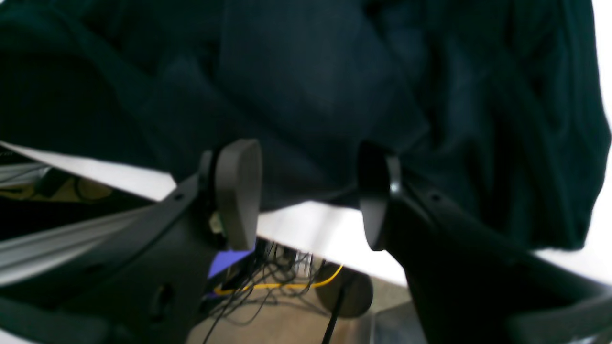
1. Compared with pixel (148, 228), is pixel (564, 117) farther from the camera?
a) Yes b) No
a)
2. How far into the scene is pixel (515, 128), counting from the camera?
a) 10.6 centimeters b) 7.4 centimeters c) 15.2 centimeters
c)
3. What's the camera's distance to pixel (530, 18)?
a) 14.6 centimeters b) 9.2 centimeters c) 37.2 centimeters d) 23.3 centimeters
a)
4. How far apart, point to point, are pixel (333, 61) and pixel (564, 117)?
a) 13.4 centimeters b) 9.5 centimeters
a)
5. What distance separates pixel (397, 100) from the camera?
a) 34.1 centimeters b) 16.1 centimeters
b)
